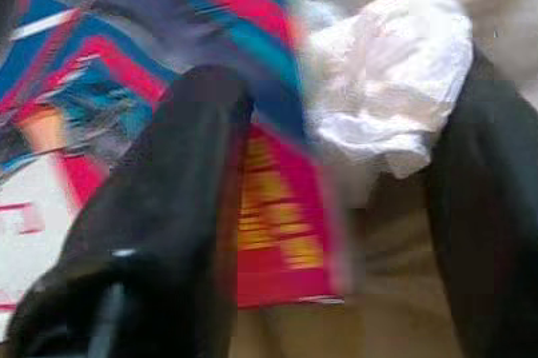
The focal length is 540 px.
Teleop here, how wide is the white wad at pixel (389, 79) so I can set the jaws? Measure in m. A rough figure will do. 0.03 m.
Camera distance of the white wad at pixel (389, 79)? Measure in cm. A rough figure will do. 8 cm.
